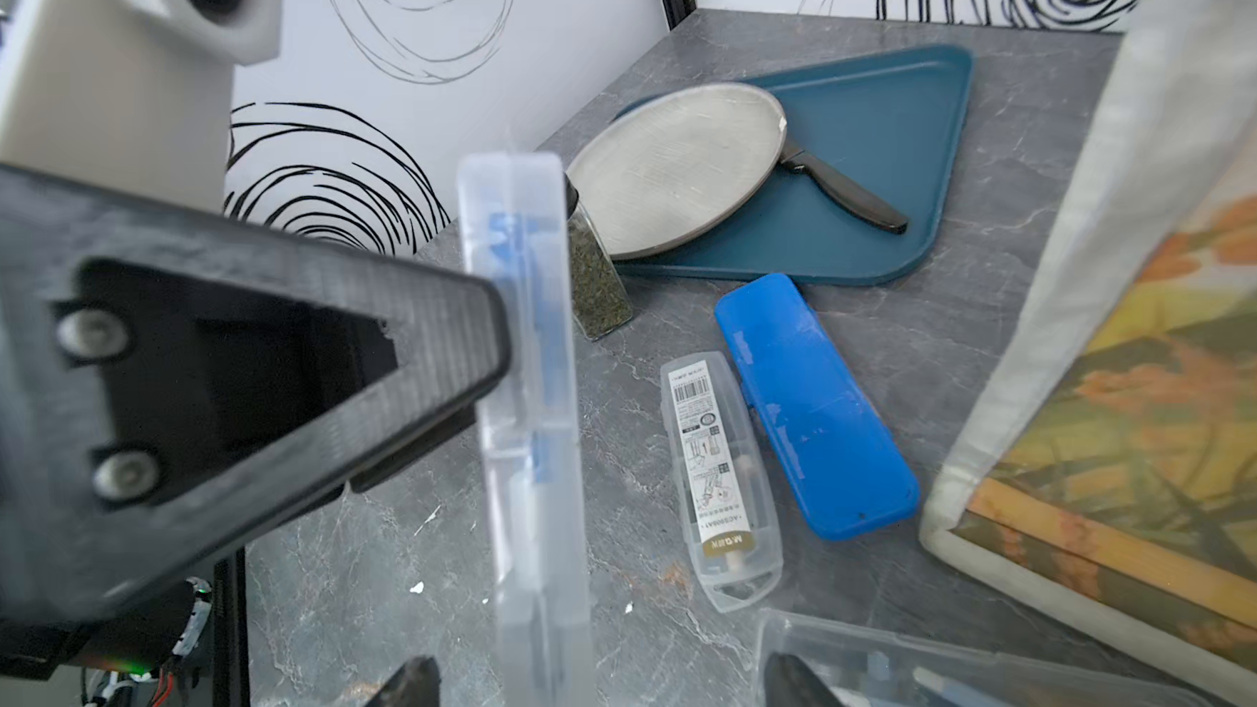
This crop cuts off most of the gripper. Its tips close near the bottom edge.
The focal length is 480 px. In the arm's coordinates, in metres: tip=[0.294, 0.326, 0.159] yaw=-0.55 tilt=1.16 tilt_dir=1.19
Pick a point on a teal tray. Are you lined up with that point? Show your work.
Teal tray: at (880, 150)
Where the gripper would land, going straight down: (605, 679)
Gap right in the picture ≈ 0.159 m
Gap up in the picture ≈ 0.325 m
Picture right, in the arm's axes = (cos(yaw), sin(yaw)) = (cos(-0.55), sin(-0.55)) = (0.853, -0.523)
Picture up, in the arm's axes = (-sin(yaw), cos(yaw)) = (0.523, 0.853)
Move = gap right × picture right + gap up × picture up = 0.159 × (0.853, -0.523) + 0.325 × (0.523, 0.853) = (0.306, 0.194) m
Goal = tip + move = (0.294, 0.326) + (0.306, 0.194) = (0.600, 0.520) m
Distance to move = √(0.306² + 0.194²) = 0.362 m
Lined up (within 0.02 m)? 0.362 ≥ 0.02, so no
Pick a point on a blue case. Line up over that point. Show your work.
Blue case: at (814, 411)
Where the gripper would land, going straight down: (605, 679)
Gap right in the picture ≈ 0.068 m
Gap up in the picture ≈ 0.134 m
Picture right, in the arm's axes = (cos(yaw), sin(yaw)) = (cos(-0.55), sin(-0.55)) = (0.853, -0.523)
Picture up, in the arm's axes = (-sin(yaw), cos(yaw)) = (0.523, 0.853)
Move = gap right × picture right + gap up × picture up = 0.068 × (0.853, -0.523) + 0.134 × (0.523, 0.853) = (0.128, 0.079) m
Goal = tip + move = (0.294, 0.326) + (0.128, 0.079) = (0.422, 0.405) m
Distance to move = √(0.128² + 0.079²) = 0.150 m
Lined up before the move (within 0.02 m)? 0.150 ≥ 0.02, so no
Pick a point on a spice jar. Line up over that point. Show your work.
Spice jar: at (596, 277)
Where the gripper would land, going straight down: (605, 679)
Gap right in the picture ≈ -0.043 m
Gap up in the picture ≈ 0.246 m
Picture right, in the arm's axes = (cos(yaw), sin(yaw)) = (cos(-0.55), sin(-0.55)) = (0.853, -0.523)
Picture up, in the arm's axes = (-sin(yaw), cos(yaw)) = (0.523, 0.853)
Move = gap right × picture right + gap up × picture up = -0.043 × (0.853, -0.523) + 0.246 × (0.523, 0.853) = (0.092, 0.232) m
Goal = tip + move = (0.294, 0.326) + (0.092, 0.232) = (0.386, 0.558) m
Distance to move = √(0.092² + 0.232²) = 0.250 m
Lined up before the move (within 0.02 m)? 0.250 ≥ 0.02, so no
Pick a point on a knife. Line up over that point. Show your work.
Knife: at (851, 196)
Where the gripper would land, going straight down: (605, 679)
Gap right in the picture ≈ 0.129 m
Gap up in the picture ≈ 0.287 m
Picture right, in the arm's axes = (cos(yaw), sin(yaw)) = (cos(-0.55), sin(-0.55)) = (0.853, -0.523)
Picture up, in the arm's axes = (-sin(yaw), cos(yaw)) = (0.523, 0.853)
Move = gap right × picture right + gap up × picture up = 0.129 × (0.853, -0.523) + 0.287 × (0.523, 0.853) = (0.260, 0.177) m
Goal = tip + move = (0.294, 0.326) + (0.260, 0.177) = (0.554, 0.503) m
Distance to move = √(0.260² + 0.177²) = 0.315 m
Lined up before the move (within 0.02 m)? 0.315 ≥ 0.02, so no
